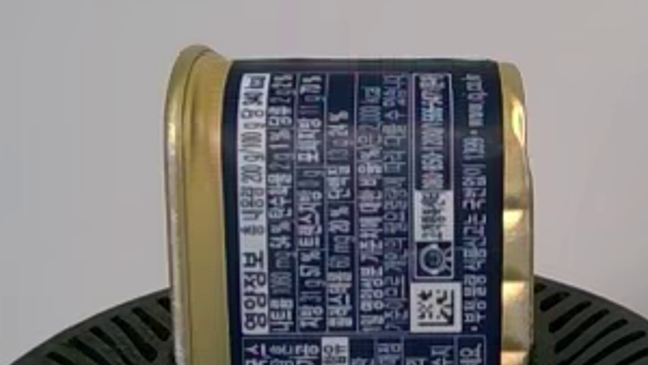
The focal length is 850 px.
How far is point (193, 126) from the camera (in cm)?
10.4
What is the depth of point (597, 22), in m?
0.566
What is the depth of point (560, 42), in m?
0.562
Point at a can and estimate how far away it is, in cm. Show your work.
Position in the image: (353, 197)
Edges: (175, 362), (527, 354)
Apparent size = √((527 − 175)² + (362 − 354)²) = 352 px
Real size ≈ 4.5 cm
Depth = focal length × real size ÷ apparent size = 850 × 4.5 ÷ 352 = 10.9 cm
